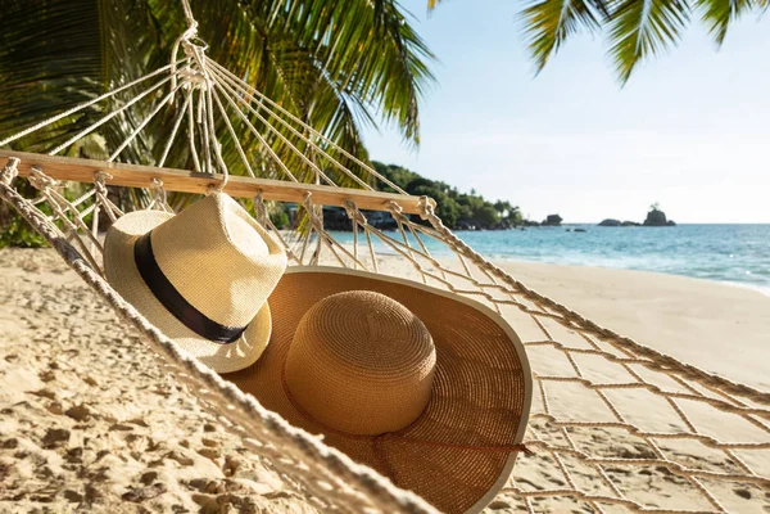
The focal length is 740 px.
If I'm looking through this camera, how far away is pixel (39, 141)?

1.247 m

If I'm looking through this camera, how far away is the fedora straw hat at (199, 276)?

0.947 m

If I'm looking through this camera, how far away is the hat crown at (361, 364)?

0.949 m

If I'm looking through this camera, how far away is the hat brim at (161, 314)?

0.947 m

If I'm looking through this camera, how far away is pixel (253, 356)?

0.967 m

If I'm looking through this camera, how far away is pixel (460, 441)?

0.958 m

